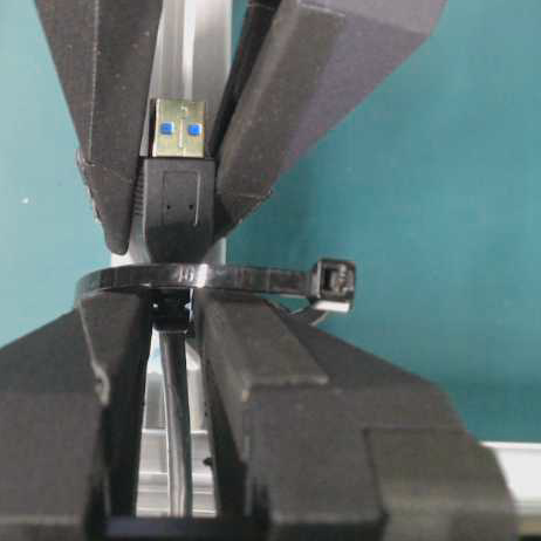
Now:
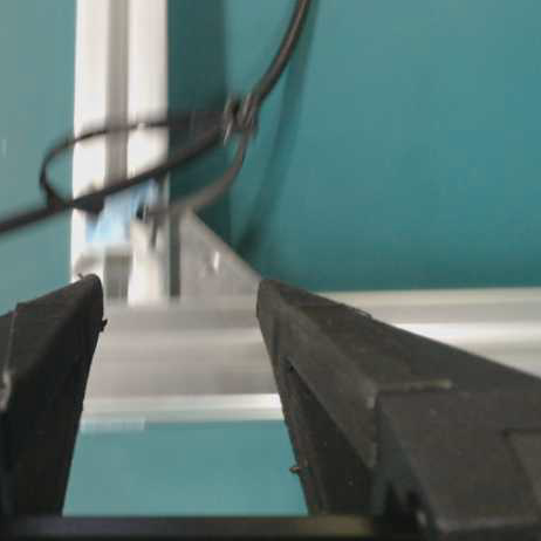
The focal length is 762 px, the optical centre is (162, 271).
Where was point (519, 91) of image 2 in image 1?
out of view
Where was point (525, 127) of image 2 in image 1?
out of view
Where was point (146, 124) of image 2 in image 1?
moved
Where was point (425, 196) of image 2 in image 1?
[508, 276]
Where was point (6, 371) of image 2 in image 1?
on the gripper
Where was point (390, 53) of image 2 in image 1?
[481, 90]
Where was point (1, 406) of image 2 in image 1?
on the gripper
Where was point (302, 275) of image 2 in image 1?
hidden
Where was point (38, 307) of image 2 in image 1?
on the gripper
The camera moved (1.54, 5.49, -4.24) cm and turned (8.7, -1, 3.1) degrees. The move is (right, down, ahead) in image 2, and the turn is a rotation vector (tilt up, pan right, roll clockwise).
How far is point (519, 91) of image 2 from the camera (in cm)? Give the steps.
Same point in image 1: out of view, so can't triangulate
Depth by eye ≈ 27.0 cm
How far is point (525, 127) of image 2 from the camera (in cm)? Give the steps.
Same point in image 1: out of view, so can't triangulate
Depth by eye ≈ 26.5 cm
